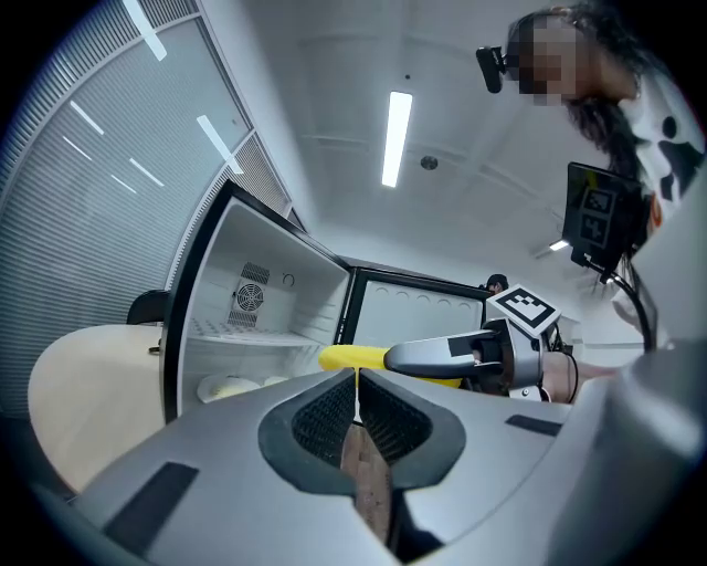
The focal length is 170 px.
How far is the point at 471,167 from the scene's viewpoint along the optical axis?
207.6 cm

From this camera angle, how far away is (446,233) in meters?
2.98

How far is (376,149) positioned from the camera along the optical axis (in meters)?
2.15

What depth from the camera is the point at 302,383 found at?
8.3 cm

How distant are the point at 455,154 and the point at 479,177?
1.879ft

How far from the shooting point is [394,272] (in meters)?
0.48

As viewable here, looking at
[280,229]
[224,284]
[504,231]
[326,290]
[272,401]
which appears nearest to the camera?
[272,401]

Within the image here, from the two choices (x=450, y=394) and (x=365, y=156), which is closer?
(x=450, y=394)

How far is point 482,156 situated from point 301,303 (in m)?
3.21

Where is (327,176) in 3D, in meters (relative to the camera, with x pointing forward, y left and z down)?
(2.932, 0.549, -2.116)

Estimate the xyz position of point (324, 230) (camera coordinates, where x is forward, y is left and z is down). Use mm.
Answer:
(3335, 646, -1103)

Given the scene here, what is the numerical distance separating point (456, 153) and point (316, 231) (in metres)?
2.92

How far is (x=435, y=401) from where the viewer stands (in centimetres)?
6.1

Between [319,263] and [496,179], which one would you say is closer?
[319,263]

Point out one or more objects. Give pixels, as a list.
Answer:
- yellow corn cob [357,357]

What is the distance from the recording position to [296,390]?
0.240ft

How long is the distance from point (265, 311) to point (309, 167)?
8.914ft

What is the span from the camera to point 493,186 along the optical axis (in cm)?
212.7
